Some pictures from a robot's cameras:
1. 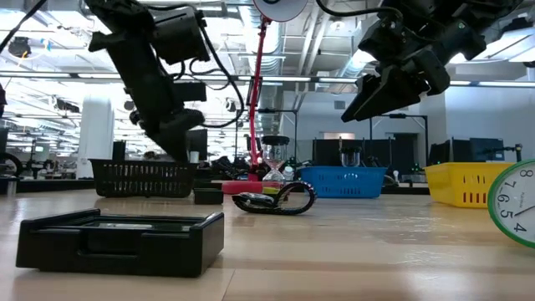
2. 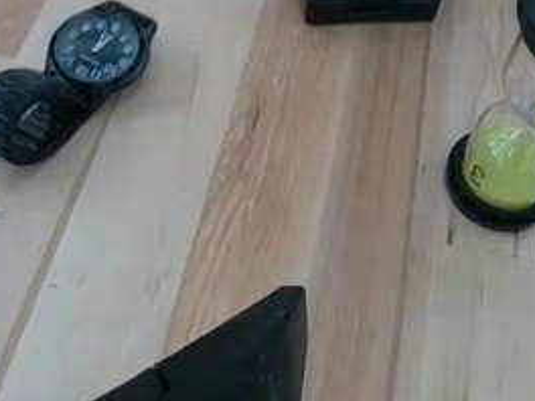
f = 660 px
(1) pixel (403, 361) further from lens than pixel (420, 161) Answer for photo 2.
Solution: no
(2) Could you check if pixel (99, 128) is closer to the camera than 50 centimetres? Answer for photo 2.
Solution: yes
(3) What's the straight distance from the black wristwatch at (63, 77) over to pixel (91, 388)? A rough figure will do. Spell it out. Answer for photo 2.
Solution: twelve centimetres
